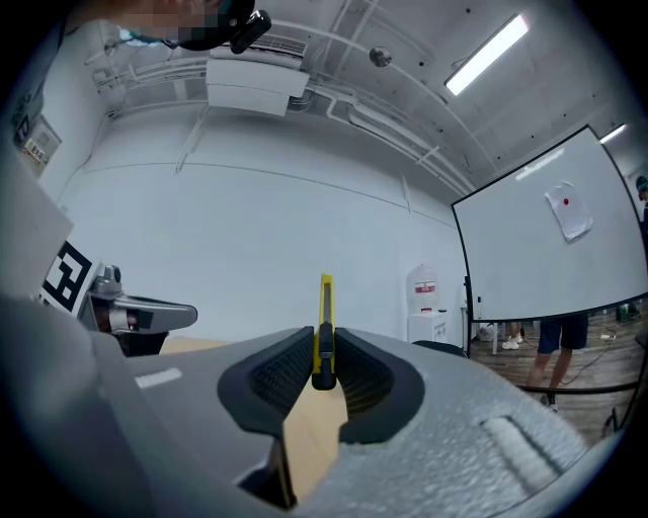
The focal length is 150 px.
### What's nearer the camera in this picture, the utility knife at x=325, y=329 or the spot at pixel x=408, y=138?
The utility knife at x=325, y=329.

### What's the as-the-crow-flies distance from the utility knife at x=325, y=329 to the spot at pixel x=408, y=138? Round it. Say it as you would aloud.
One hundred ninety-nine centimetres.

### How far from the camera would you say the spot at pixel x=427, y=260 is? Round it. Say it as you would aloud.
One hundred sixty-four centimetres.

### Is the spot at pixel x=413, y=322 nearer to the point the photo was taken from than the spot at pixel x=210, y=177?
No.

### What depth does the camera see the spot at pixel x=423, y=336 at? Round it. Say it as you would aloud.
One hundred twelve centimetres.

